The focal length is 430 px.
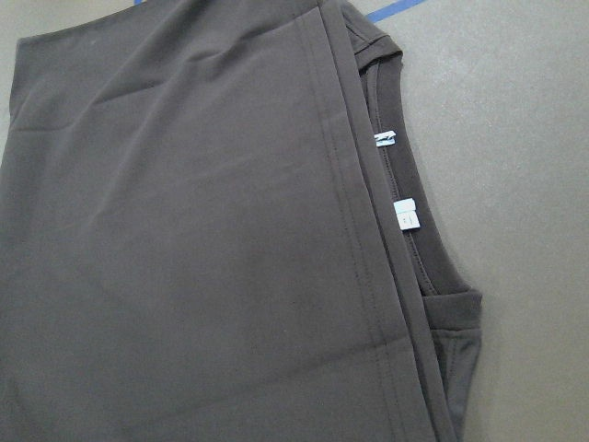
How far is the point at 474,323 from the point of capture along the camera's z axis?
21.8 centimetres

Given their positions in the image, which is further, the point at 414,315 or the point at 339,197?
the point at 339,197

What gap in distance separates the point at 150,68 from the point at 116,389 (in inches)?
10.61

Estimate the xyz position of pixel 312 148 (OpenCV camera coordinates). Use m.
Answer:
(0.012, -0.049, 0.292)

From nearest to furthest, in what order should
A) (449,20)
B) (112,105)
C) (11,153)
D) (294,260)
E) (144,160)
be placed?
(294,260)
(449,20)
(144,160)
(112,105)
(11,153)

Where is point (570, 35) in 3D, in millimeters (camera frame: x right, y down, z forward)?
(165, -111, 254)

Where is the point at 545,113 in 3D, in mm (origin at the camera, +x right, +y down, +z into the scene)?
(143, -61, 244)

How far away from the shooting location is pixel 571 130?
235 mm

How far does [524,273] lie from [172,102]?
29.0 centimetres

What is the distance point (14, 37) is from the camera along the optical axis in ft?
1.626

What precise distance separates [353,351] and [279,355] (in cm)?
4.5

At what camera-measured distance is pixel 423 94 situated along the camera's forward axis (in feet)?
0.905

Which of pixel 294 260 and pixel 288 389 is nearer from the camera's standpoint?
pixel 288 389

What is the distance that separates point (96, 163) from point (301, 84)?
0.191 meters

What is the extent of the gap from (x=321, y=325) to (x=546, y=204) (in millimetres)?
139

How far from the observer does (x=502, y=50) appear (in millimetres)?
267

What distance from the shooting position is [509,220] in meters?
0.231

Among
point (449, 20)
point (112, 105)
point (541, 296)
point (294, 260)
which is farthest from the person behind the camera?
point (112, 105)

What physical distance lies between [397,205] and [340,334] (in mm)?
83

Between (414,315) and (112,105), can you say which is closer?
(414,315)

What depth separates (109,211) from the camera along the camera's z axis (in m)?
0.340

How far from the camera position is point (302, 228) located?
0.898 feet

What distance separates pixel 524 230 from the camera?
22.7 cm
